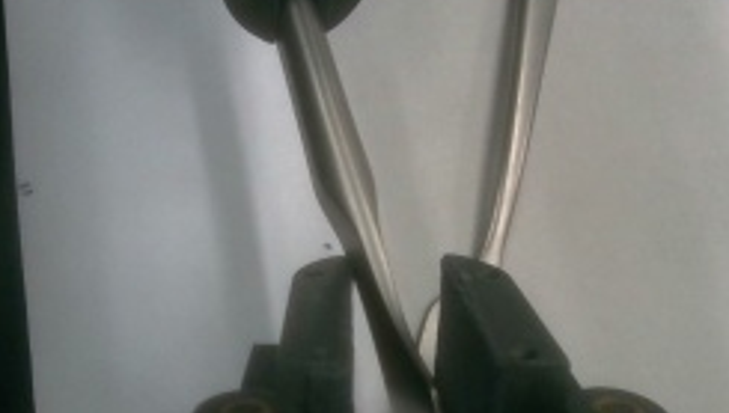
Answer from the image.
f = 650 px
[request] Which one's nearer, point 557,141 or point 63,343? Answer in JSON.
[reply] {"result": "point 63,343"}
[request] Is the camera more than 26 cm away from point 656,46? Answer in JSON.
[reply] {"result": false}
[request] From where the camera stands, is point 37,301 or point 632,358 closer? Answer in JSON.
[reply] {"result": "point 37,301"}
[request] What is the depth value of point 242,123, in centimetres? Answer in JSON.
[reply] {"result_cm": 14.9}
